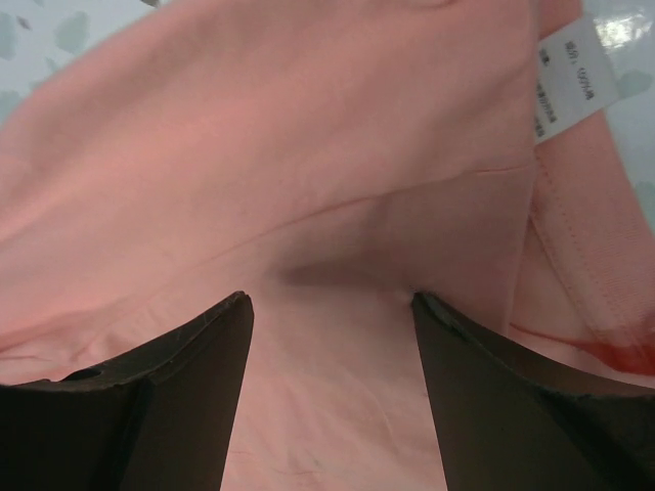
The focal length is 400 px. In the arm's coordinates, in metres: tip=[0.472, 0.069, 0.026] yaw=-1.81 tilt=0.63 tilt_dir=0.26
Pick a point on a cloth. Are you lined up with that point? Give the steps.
Cloth: at (329, 159)
Spot straight below the gripper: (341, 288)
Error right in the picture: about -0.004 m
Error up in the picture: about 0.050 m
Picture right, in the arm's axes = (cos(yaw), sin(yaw)) = (cos(-1.81), sin(-1.81)) = (-0.237, -0.972)
Picture up, in the arm's axes = (-sin(yaw), cos(yaw)) = (0.972, -0.237)
Move = error right * picture right + error up * picture up = -0.004 * (-0.237, -0.972) + 0.050 * (0.972, -0.237) = (0.050, -0.008) m
New position = tip + move = (0.472, 0.069) + (0.050, -0.008) = (0.522, 0.061) m
Length of the move = sqrt(0.050^2 + (-0.008)^2) = 0.051 m
Lined up (within 0.02 m)? 0.051 >= 0.02, so no
